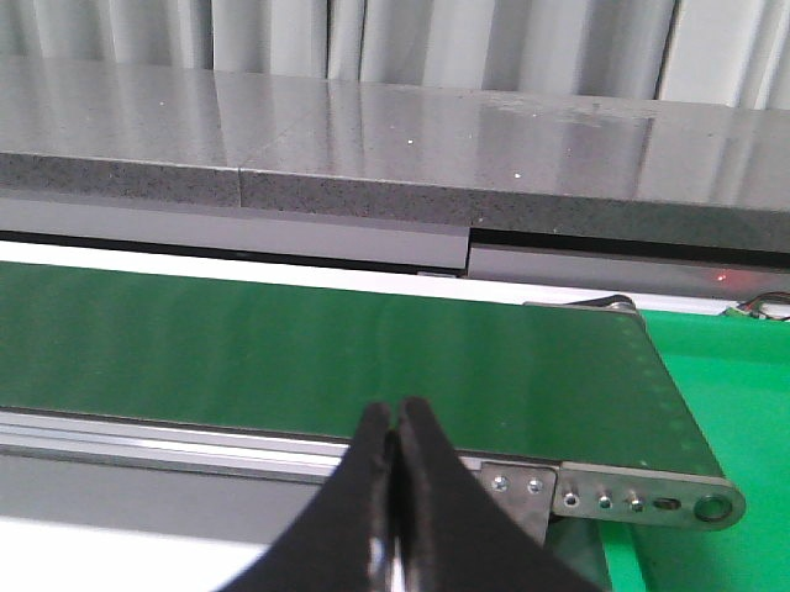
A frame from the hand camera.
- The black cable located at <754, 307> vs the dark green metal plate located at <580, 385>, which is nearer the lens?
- The dark green metal plate.
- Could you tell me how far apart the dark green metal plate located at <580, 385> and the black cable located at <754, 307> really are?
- 32.3 cm.
